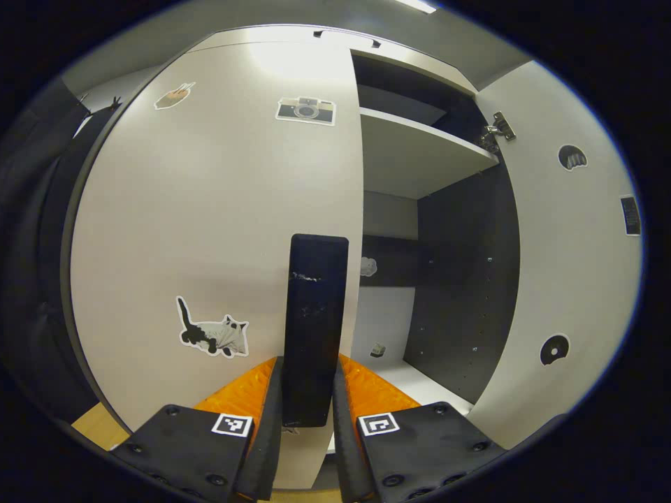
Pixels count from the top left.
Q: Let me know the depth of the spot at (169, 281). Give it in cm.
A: About 13.6 centimeters
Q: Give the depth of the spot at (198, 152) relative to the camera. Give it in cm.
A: About 14.5 centimeters
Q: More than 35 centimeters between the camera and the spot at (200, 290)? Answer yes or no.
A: No
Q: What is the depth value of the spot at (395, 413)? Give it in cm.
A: About 6.6 centimeters
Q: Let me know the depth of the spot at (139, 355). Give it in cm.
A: About 12.1 centimeters
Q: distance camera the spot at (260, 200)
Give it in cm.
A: About 15.7 centimeters
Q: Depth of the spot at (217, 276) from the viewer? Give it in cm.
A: About 14.6 centimeters
